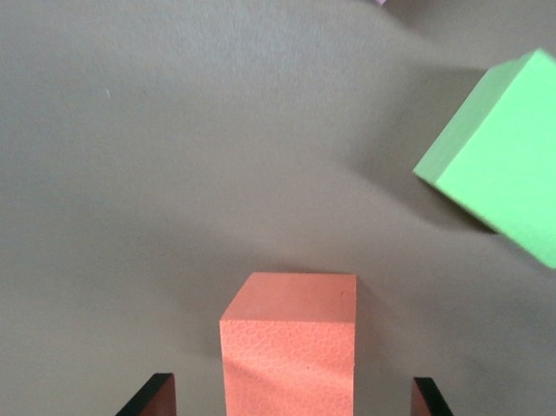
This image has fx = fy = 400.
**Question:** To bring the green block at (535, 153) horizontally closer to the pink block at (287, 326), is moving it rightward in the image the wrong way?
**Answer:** yes

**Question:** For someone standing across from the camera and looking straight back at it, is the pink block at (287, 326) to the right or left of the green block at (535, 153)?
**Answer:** right

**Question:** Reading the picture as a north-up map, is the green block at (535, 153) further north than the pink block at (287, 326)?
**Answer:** yes

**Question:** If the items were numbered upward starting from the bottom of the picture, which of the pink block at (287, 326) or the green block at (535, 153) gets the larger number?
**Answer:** the green block

